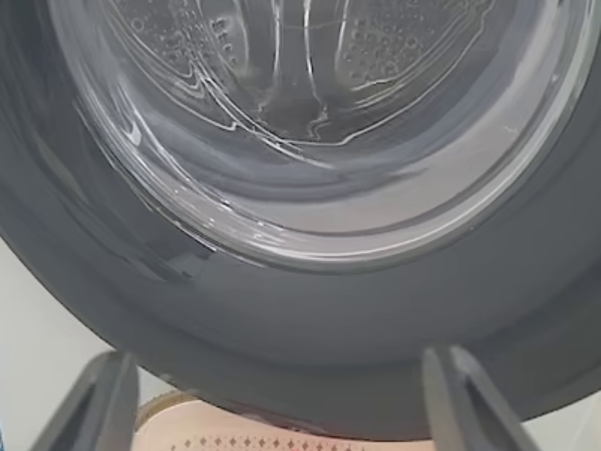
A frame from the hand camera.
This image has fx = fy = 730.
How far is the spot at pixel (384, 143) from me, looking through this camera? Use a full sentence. The distance from the camera to the spot at pixel (384, 143) is 0.529 m.
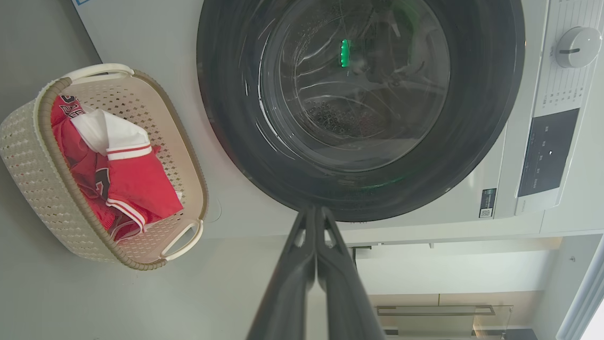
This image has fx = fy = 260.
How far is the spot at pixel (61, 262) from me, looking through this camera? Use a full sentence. The distance from the camera to the spot at pixel (61, 262) is 0.421 m.
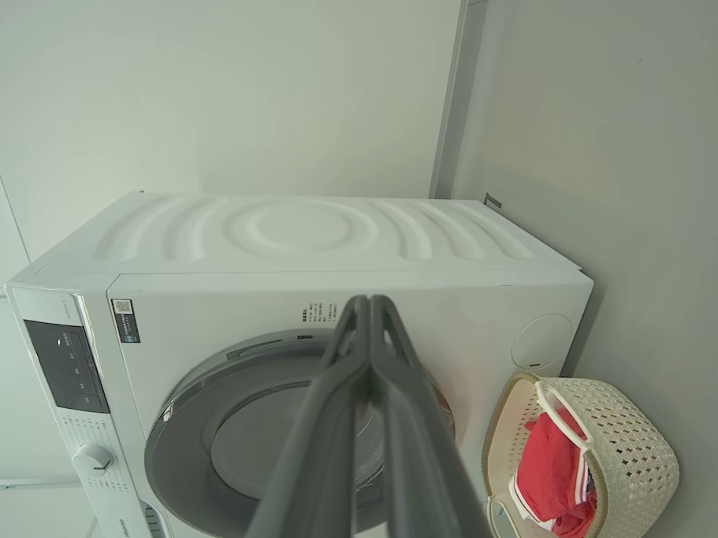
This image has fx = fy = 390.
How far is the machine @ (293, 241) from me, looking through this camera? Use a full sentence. The distance from the camera to the machine @ (293, 241) is 0.677 m.
